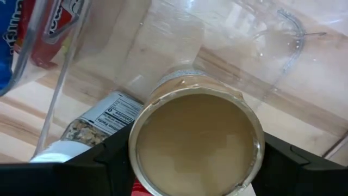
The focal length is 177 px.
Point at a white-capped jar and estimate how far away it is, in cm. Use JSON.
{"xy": [97, 124], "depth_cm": 12.3}
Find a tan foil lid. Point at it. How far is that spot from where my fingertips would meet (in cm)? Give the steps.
Where the fingertips would meet: at (191, 128), depth ≈ 10.9 cm
Tan foil lid: at (196, 143), depth ≈ 8.0 cm
Forward = object depth - fingertip depth = 8.0 - 10.9 = -2.9 cm
Right of the fingertips ≈ 0.0 cm
Down from the fingertips ≈ 0.1 cm
Straight-line distance = sqrt(forward^2 + right^2 + down^2) = sqrt((-2.9)^2 + 0.0^2 + 0.1^2) = 2.9 cm
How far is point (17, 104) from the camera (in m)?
0.21
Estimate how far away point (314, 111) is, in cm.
18.6
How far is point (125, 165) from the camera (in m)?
0.07
